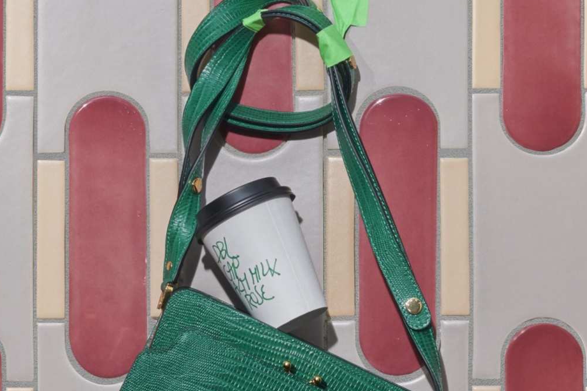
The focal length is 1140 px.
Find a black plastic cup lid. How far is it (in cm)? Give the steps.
Position in the image: (239, 201)
Edge pixels: (197, 221), (285, 185)
Size in the image = sqrt((285 - 197)**2 + (221 - 185)**2) = 95 px
Physical size ~ 7.7 cm
Depth = focal length * physical size / size in the image = 1140 * 7.7 / 95 = 92.4 cm
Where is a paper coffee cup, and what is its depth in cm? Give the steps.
Position in the image: (262, 252)
Edge pixels: (230, 190), (296, 320)
Size in the image = sqrt((296 - 230)**2 + (320 - 190)**2) = 146 px
Physical size ~ 11.9 cm
Depth = focal length * physical size / size in the image = 1140 * 11.9 / 146 = 92.9 cm
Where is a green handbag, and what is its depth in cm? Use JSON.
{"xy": [263, 388], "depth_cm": 91.0}
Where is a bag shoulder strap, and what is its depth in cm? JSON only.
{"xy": [217, 108], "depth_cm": 97.2}
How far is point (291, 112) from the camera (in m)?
0.987
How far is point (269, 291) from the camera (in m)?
0.927
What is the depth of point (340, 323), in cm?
99.5
